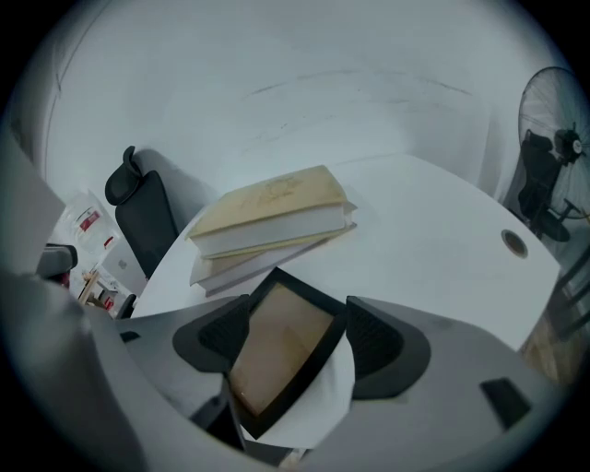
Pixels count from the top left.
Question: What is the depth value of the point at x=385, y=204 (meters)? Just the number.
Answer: 0.243

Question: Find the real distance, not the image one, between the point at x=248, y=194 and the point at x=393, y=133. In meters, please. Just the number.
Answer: 0.544

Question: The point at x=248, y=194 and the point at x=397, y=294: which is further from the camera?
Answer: point at x=248, y=194

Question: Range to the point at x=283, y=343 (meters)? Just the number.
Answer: 0.120

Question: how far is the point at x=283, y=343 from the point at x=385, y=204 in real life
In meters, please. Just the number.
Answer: 0.282

